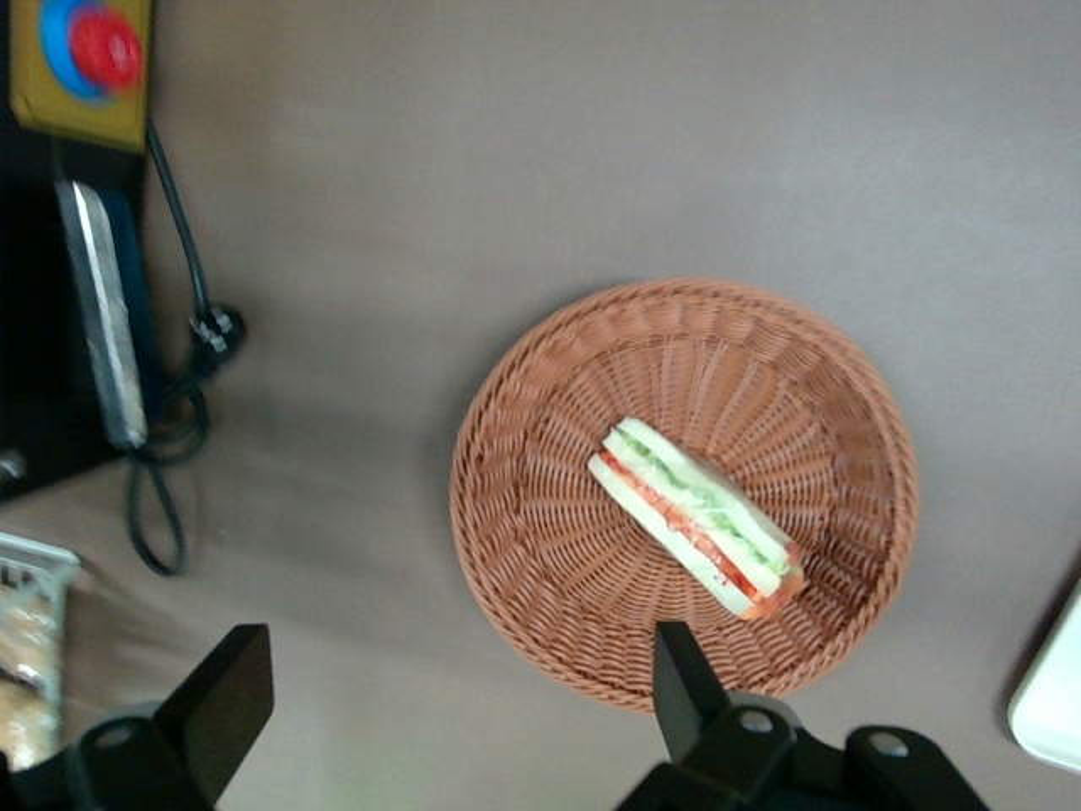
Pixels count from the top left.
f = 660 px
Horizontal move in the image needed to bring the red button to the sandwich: right.
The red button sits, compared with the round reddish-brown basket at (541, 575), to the left in the photo.
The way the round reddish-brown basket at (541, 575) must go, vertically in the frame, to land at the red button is up.
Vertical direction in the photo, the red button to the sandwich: down.
